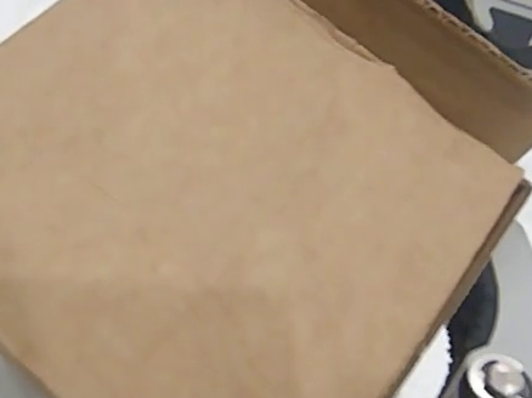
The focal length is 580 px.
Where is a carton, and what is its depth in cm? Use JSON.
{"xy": [179, 128], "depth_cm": 9.6}
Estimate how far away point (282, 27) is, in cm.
10.9
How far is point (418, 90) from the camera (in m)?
0.111
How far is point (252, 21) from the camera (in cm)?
10.8
